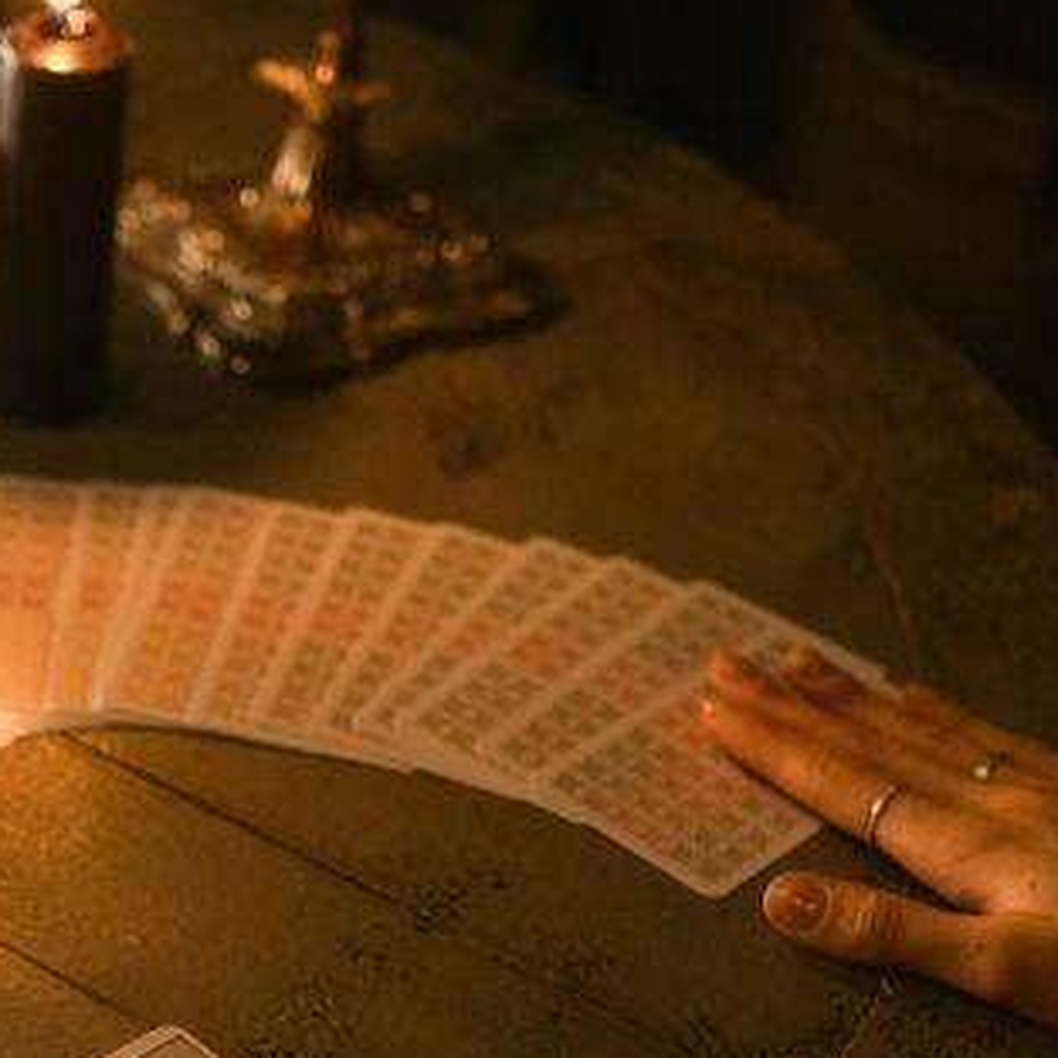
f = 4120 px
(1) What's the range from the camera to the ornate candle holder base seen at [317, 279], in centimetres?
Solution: About 141 cm
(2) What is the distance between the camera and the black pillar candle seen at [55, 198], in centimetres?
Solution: About 129 cm
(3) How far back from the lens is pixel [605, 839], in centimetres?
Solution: About 119 cm
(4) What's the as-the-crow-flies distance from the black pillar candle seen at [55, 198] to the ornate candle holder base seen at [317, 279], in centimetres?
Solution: About 14 cm
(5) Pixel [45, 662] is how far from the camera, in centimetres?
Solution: About 123 cm
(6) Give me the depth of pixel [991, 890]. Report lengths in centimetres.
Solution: About 116 cm
